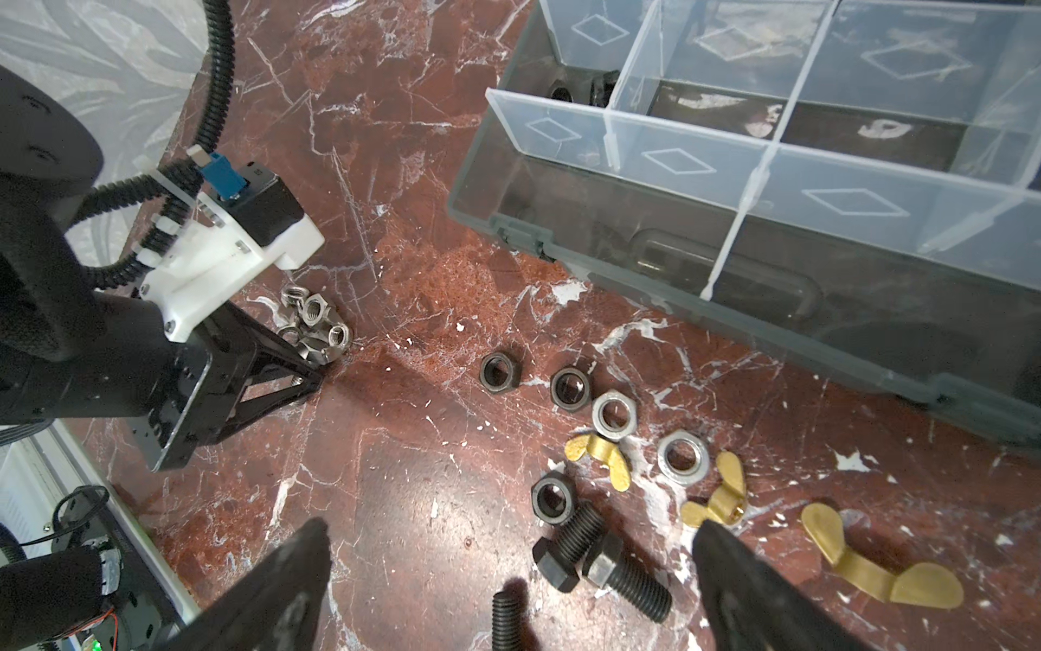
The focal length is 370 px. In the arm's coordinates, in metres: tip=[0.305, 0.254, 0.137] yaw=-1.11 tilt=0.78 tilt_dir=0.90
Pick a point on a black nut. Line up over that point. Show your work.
Black nut: at (554, 498)
Going straight down, the gripper lands at: (590, 470)
Error right in the picture ≈ -0.021 m
Error up in the picture ≈ -0.015 m
Picture right, in the arm's axes = (cos(yaw), sin(yaw)) = (cos(-1.11), sin(-1.11)) = (0.445, -0.896)
Picture up, in the arm's axes = (-sin(yaw), cos(yaw)) = (0.896, 0.445)
Move = error right · picture right + error up · picture up = -0.021 · (0.445, -0.896) + (-0.015) · (0.896, 0.445) = (-0.023, 0.012) m
New position = tip + move = (0.305, 0.254) + (-0.023, 0.012) = (0.282, 0.266) m
Length of the move = √((-0.023)² + 0.012²) = 0.026 m
Lined up already (within 0.02 m)? 0.026 ≥ 0.02, so no
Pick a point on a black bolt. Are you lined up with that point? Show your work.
Black bolt: at (507, 606)
Going straight down, the gripper lands at: (590, 470)
Error right in the picture ≈ -0.047 m
Error up in the picture ≈ -0.067 m
Picture right, in the arm's axes = (cos(yaw), sin(yaw)) = (cos(-1.11), sin(-1.11)) = (0.445, -0.896)
Picture up, in the arm's axes = (-sin(yaw), cos(yaw)) = (0.896, 0.445)
Move = error right · picture right + error up · picture up = -0.047 · (0.445, -0.896) + (-0.067) · (0.896, 0.445) = (-0.081, 0.012) m
New position = tip + move = (0.305, 0.254) + (-0.081, 0.012) = (0.224, 0.266) m
Length of the move = √((-0.081)² + 0.012²) = 0.082 m
Lined up (within 0.02 m)? 0.082 ≥ 0.02, so no
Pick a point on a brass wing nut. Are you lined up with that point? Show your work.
Brass wing nut: at (927, 584)
Going straight down, the gripper lands at: (590, 470)
Error right in the picture ≈ 0.132 m
Error up in the picture ≈ -0.032 m
Picture right, in the arm's axes = (cos(yaw), sin(yaw)) = (cos(-1.11), sin(-1.11)) = (0.445, -0.896)
Picture up, in the arm's axes = (-sin(yaw), cos(yaw)) = (0.896, 0.445)
Move = error right · picture right + error up · picture up = 0.132 · (0.445, -0.896) + (-0.032) · (0.896, 0.445) = (0.030, -0.133) m
New position = tip + move = (0.305, 0.254) + (0.030, -0.133) = (0.335, 0.121) m
Length of the move = √(0.030² + (-0.133)²) = 0.136 m
Lined up (within 0.02 m)? 0.136 ≥ 0.02, so no
